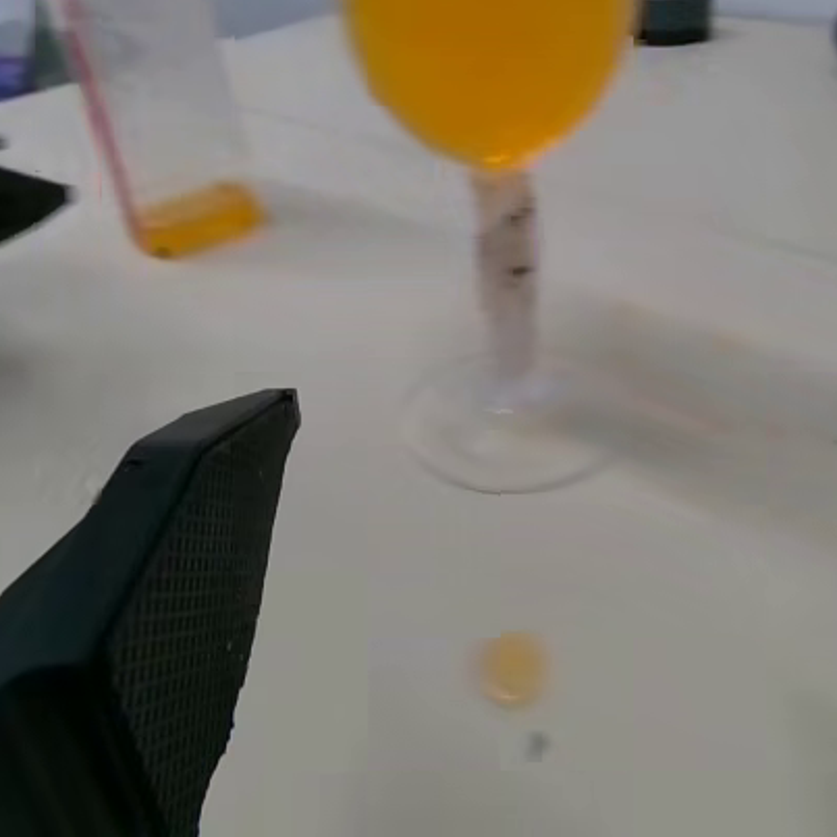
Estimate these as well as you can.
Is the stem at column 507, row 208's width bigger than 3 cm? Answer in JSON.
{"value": false}
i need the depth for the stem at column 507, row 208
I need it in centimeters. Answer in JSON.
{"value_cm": 21}
